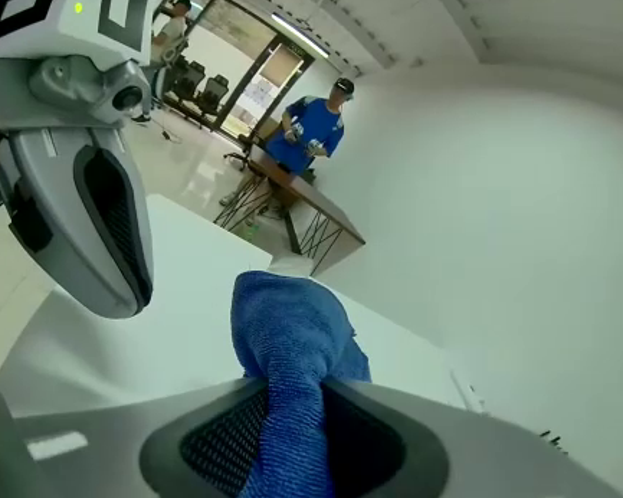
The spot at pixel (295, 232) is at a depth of 92.7 in.
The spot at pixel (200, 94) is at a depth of 135.5 in.
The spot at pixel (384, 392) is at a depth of 3.0 in.
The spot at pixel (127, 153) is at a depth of 4.3 in.
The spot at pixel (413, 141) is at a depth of 61.9 in.
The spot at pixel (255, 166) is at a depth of 45.5 in.
